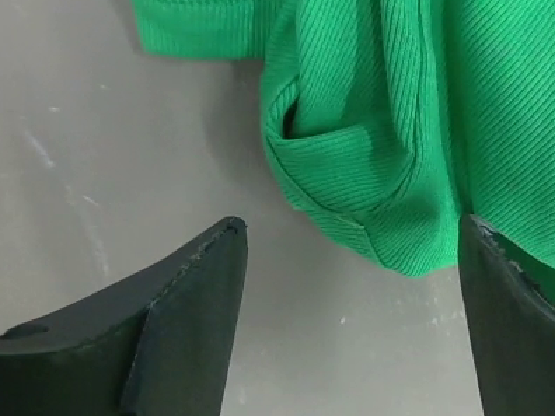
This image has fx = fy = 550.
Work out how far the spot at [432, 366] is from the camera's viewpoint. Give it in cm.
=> 19.4 cm.
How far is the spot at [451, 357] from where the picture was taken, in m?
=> 0.195 m.
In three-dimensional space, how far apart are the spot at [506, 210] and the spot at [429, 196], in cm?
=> 2.2 cm.
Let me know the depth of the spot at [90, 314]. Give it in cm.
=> 8.9 cm.
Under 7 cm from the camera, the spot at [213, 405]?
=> No.
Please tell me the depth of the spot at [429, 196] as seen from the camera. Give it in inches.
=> 5.8 in.
